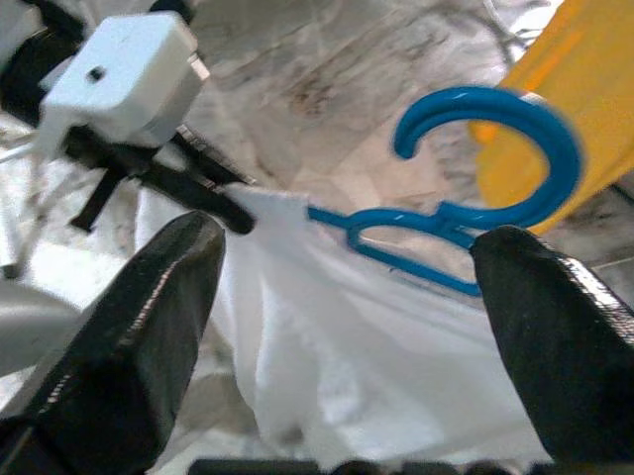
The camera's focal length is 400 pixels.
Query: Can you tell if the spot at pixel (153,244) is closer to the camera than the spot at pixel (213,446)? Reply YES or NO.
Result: YES
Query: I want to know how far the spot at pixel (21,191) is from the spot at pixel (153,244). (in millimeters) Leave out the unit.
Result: 1157
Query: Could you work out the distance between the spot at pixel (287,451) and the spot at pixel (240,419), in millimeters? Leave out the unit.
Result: 115
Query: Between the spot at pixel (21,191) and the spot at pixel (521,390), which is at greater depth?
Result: spot at pixel (21,191)
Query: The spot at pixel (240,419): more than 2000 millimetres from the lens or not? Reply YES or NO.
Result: NO
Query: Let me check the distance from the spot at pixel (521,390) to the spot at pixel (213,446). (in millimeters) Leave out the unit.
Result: 833
